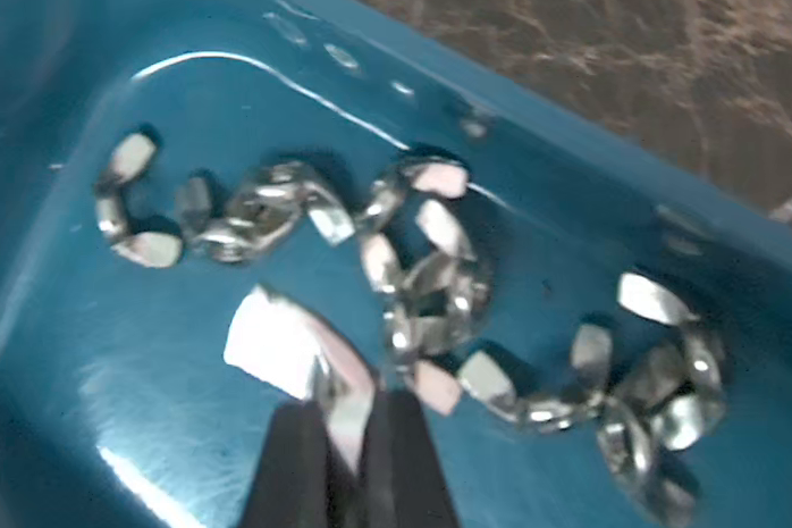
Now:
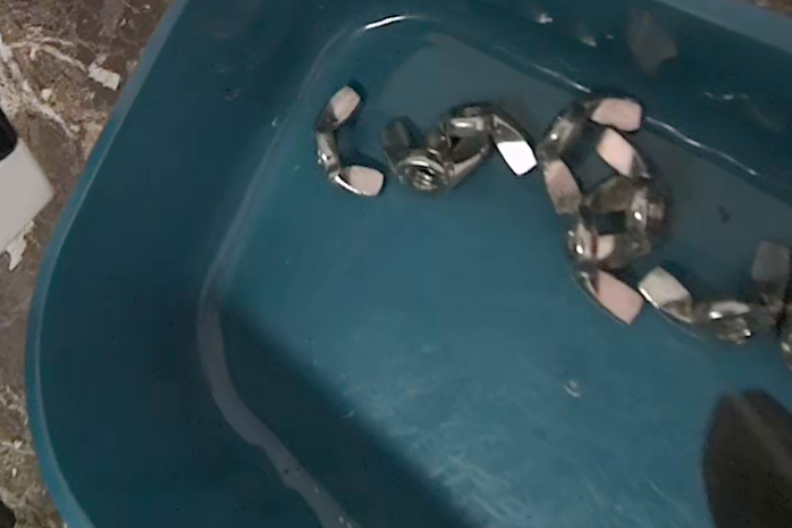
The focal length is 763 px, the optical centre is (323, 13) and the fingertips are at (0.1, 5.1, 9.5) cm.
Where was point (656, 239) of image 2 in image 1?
[478, 323]
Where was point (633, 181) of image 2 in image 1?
[456, 261]
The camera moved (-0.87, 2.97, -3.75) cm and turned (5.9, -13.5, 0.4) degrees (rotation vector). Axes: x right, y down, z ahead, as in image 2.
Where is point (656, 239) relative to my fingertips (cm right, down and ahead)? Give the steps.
Same point in image 1: (478, 323)
Lens distortion: small
Corrected for the turn = (478, 323) rotated by (-5.9, 13.5, -0.4) degrees = (696, 449)
Shift in y = 449 - 239 = 210 px
Pixels from centre = 449 - 13 = 436 px
Depth = (focal length * move down - pixels from centre * move ahead) / shift = (763 * 2.97 - 436 * (-3.75)) / 210 = (2266.11 - (-1635)) / 210 = 3901.11 / 210 = 18.6 cm
Right of the camera: about 8.1 cm
Down from the camera: about 5.2 cm
From the fingertips = (right, down, depth) - fingertips = (8.1, 5.2, 18.6) - (0.1, 5.1, 9.5) = (8.0, 0.1, 9.1) cm
Would the fingertips close on that exact spot? no
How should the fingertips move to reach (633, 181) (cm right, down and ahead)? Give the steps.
Same point in image 1: (456, 261)
Lens distortion: small
Corrected for the turn = (456, 261) rotated by (-5.9, 13.5, -0.4) degrees = (666, 373)
Shift in y = 373 - 181 = 192 px
Pixels from centre = 373 - 13 = 360 px
Depth = (focal length * move down - pixels from centre * move ahead) / shift = (763 * 2.97 - 360 * (-3.75)) / 192 = (2266.11 - (-1350)) / 192 = 3616.11 / 192 = 18.8 cm
Right of the camera: about 7.7 cm
Down from the camera: about 3.9 cm
From the fingertips = (right, down, depth) - fingertips = (7.7, 3.9, 18.8) - (0.1, 5.1, 9.5) = (7.6, -1.2, 9.3) cm
Would the fingertips close on that exact spot? no
